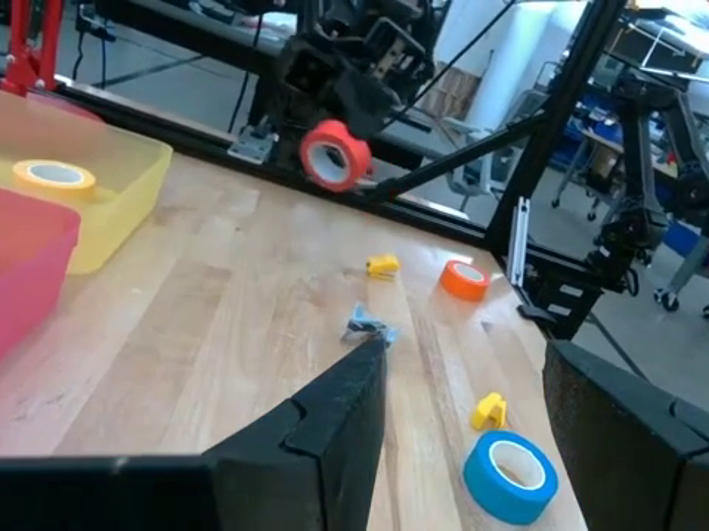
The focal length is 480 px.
Depth-wise, along the approach, the pink bin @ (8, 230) lies in front of the fingers by 212 mm.
Relative to the jaws, the side-to-side position of the pink bin is 287 mm to the left.
